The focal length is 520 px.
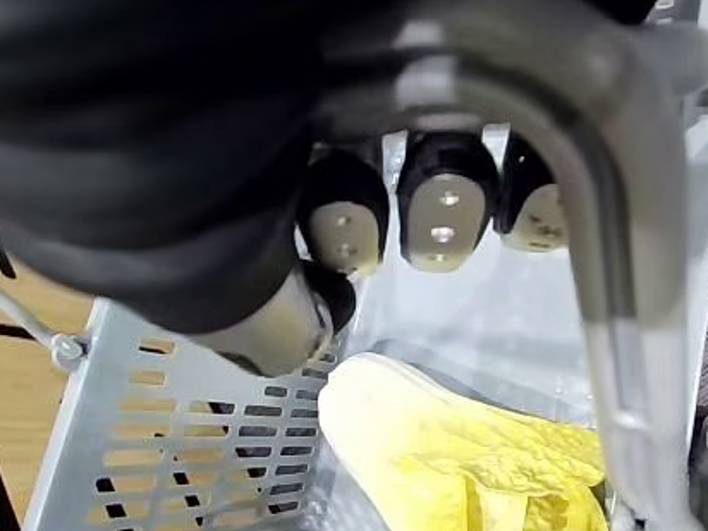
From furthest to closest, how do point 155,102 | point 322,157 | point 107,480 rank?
point 107,480
point 322,157
point 155,102

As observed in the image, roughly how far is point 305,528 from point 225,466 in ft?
0.283

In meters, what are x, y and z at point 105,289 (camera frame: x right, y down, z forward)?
(-0.031, 0.003, 0.065)

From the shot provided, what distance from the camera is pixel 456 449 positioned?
12.33 inches

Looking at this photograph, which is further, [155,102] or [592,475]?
[592,475]

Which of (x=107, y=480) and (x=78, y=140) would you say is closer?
(x=78, y=140)

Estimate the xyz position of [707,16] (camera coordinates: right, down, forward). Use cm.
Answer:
(10.4, -7.4, 15.7)

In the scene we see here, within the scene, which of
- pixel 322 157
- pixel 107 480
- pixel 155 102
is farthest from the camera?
pixel 107 480

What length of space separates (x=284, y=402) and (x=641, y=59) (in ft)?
1.099

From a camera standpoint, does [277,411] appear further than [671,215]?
Yes

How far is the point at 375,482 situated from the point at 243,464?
8.9 centimetres

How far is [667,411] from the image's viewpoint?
0.246 feet

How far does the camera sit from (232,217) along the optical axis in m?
0.061

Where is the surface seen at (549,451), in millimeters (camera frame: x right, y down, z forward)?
(111, 105, 291)

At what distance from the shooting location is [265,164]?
2.31 inches

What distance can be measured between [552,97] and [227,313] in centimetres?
5.0

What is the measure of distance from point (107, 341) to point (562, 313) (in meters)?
0.274

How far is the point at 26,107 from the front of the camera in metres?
0.046

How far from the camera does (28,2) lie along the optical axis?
0.040 m

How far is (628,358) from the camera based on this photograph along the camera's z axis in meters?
0.070

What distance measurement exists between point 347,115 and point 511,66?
0.019m

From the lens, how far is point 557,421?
1.036 feet

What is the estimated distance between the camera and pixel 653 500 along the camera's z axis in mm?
89
